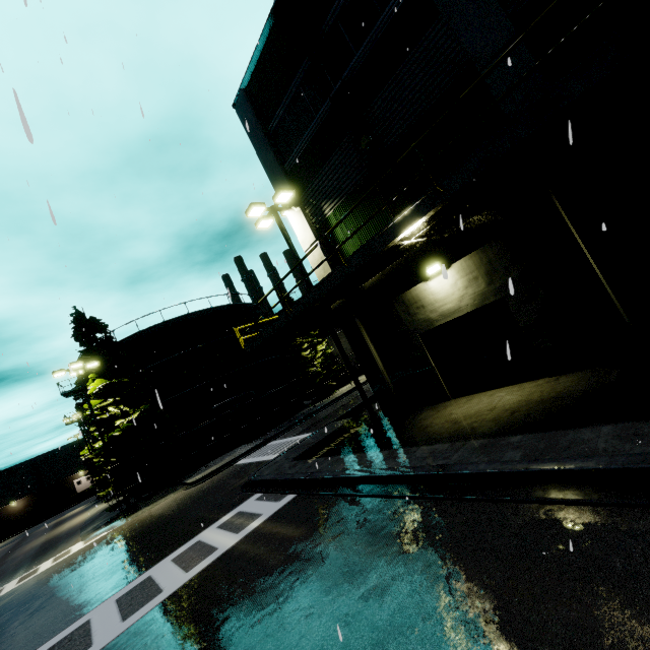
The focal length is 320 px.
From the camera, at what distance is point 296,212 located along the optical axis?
1337cm

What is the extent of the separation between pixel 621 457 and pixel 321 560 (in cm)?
491

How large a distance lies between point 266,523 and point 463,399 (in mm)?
6760

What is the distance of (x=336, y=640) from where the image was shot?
13.1ft

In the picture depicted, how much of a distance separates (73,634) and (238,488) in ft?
22.1

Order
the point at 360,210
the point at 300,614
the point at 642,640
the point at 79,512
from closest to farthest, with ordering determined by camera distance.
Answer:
the point at 642,640 → the point at 300,614 → the point at 360,210 → the point at 79,512

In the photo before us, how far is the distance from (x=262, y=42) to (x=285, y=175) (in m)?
4.81

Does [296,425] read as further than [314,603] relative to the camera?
Yes

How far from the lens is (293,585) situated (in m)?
5.46

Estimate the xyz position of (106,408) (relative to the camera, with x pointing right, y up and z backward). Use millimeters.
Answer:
(-15258, -5841, -22656)

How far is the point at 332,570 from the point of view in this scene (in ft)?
17.6

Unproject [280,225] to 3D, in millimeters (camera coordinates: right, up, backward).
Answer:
(-1856, 4161, -13656)

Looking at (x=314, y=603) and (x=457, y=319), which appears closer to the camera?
(x=314, y=603)

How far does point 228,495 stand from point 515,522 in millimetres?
12136

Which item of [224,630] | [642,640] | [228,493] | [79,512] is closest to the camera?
[642,640]

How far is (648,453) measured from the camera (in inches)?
163

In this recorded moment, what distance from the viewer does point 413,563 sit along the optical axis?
15.2ft

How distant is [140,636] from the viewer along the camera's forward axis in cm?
615

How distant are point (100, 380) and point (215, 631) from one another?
70.4 ft

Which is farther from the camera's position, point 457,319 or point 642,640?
point 457,319

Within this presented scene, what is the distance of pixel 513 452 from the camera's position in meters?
5.75

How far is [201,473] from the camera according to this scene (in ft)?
69.9

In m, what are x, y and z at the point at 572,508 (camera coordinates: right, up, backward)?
(3.24, -2.40, -4.26)
